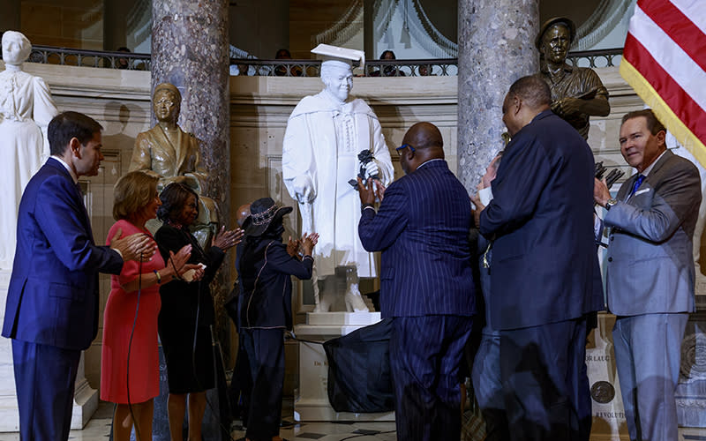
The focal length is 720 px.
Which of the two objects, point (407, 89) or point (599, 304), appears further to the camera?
point (407, 89)

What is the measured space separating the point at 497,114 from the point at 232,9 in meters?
5.99

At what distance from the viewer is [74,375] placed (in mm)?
3027

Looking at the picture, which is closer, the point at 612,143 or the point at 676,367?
the point at 676,367

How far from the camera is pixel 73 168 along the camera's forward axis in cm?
306

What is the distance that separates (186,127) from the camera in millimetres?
6793

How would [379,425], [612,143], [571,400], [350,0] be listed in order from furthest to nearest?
[350,0], [612,143], [379,425], [571,400]

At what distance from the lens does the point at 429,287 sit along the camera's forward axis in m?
3.36

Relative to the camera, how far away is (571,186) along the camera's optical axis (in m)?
2.96

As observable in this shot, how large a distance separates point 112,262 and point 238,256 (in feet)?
6.18

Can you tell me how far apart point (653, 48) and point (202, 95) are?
15.8 ft

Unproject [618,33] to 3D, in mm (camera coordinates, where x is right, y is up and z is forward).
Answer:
(3983, 2803, 10773)

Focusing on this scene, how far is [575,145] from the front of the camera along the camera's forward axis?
3004 mm

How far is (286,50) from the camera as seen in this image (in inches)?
397

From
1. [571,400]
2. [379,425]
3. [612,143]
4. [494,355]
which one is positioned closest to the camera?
[571,400]

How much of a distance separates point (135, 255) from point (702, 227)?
492 centimetres

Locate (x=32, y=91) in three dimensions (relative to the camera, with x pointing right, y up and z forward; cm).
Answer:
(-260, 105, 582)

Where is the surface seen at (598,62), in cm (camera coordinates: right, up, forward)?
(344, 222, 1004)

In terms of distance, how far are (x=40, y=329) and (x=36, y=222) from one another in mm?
433

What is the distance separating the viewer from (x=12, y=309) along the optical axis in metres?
2.92

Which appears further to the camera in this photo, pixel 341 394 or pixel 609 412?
pixel 341 394

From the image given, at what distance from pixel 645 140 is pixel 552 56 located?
1.17 metres

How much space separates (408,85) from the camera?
8.03 meters
